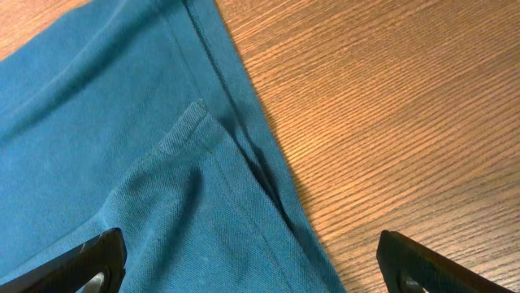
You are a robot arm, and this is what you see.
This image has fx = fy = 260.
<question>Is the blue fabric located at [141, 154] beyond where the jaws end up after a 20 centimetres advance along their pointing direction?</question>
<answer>no</answer>
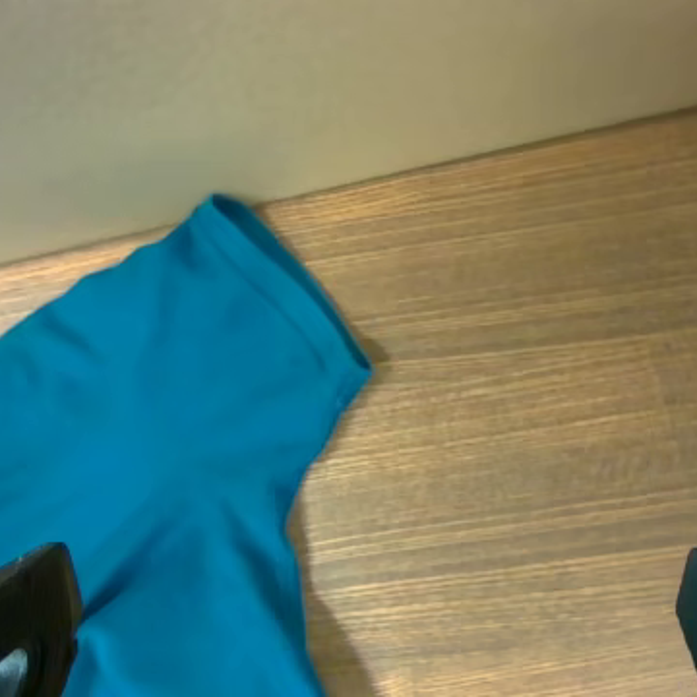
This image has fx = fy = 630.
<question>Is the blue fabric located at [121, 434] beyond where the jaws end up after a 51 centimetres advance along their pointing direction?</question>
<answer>no</answer>
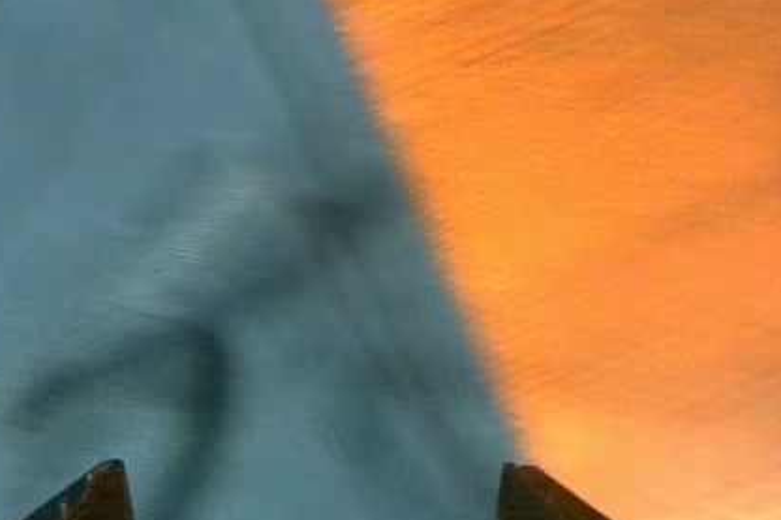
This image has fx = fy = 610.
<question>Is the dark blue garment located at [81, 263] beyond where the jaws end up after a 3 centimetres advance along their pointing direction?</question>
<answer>yes</answer>
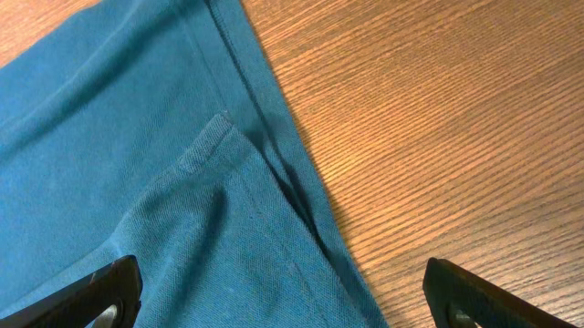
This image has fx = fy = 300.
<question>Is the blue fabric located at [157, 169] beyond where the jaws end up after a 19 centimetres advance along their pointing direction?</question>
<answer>no</answer>
